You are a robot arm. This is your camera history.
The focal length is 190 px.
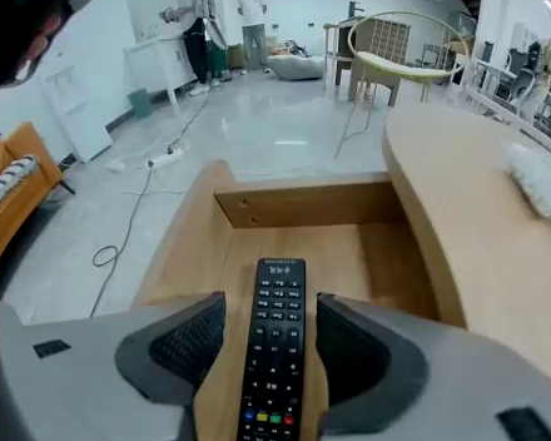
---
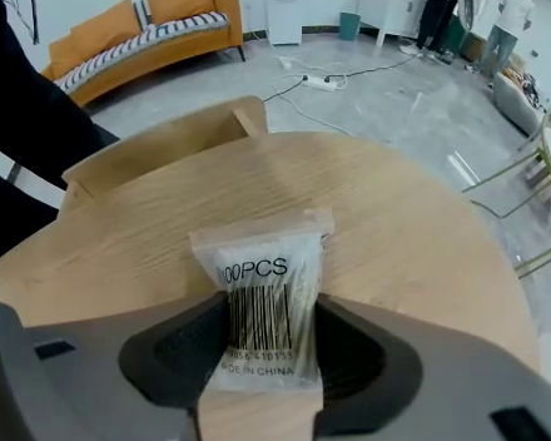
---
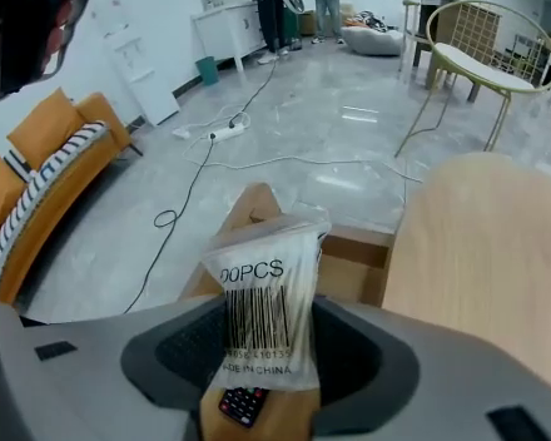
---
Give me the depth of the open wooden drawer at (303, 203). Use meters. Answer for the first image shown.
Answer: 0.189
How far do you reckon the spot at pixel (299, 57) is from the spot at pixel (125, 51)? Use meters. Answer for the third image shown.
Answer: 2.025
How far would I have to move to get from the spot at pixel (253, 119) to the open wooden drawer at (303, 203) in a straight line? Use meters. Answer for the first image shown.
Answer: 1.355
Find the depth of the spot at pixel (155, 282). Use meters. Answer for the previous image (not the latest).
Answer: 0.121
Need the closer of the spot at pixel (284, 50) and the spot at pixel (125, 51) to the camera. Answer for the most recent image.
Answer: spot at pixel (125, 51)
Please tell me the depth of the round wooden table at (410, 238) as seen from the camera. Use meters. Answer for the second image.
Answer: 0.132
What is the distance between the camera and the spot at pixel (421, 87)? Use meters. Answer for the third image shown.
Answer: 1.160
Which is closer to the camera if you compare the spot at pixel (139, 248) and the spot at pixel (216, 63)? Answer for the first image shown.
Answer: spot at pixel (139, 248)
